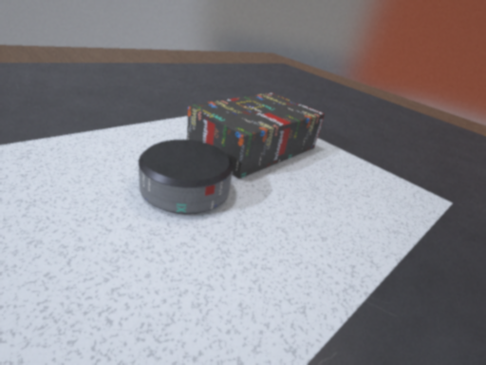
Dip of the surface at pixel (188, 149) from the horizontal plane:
0°
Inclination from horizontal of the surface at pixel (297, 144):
90°
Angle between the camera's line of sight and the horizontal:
32°
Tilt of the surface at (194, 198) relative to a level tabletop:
90°
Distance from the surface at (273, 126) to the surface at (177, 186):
14 cm
